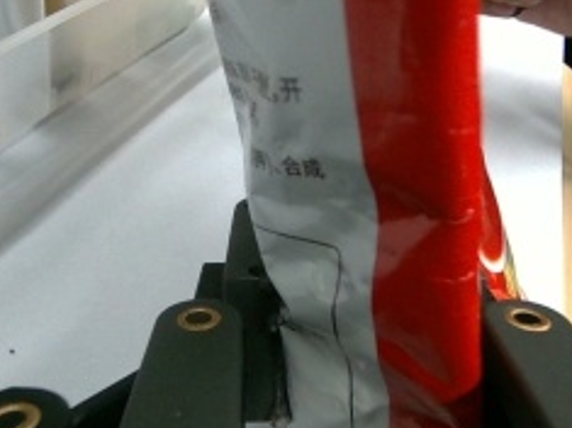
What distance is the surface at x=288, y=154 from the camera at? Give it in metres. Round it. 0.06 m
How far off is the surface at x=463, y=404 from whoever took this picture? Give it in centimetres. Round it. 7 cm
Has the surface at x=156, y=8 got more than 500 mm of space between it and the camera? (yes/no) No
